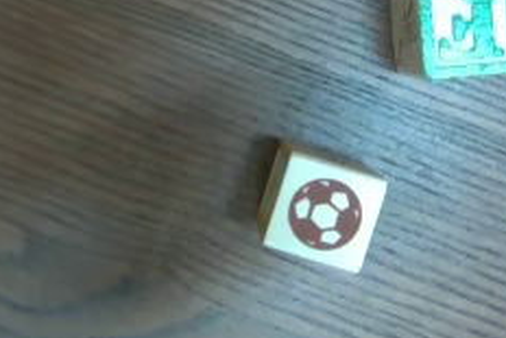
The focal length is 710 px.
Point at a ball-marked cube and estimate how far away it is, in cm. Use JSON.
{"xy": [321, 206], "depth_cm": 21.1}
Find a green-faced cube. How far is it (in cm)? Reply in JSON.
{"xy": [456, 11], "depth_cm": 20.9}
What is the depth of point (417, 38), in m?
0.21
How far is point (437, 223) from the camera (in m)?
0.24
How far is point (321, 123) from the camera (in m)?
0.24
